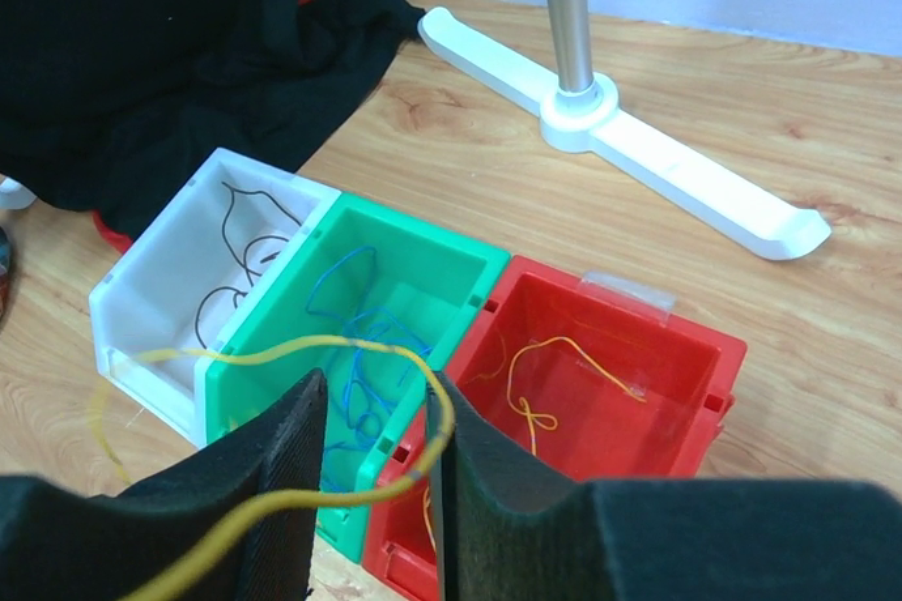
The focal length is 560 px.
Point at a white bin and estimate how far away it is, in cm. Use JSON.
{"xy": [179, 261], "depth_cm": 40.9}
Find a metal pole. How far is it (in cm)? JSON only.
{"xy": [577, 51], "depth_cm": 36.7}
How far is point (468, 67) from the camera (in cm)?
48.7
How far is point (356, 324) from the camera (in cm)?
40.0
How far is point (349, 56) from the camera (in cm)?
52.3
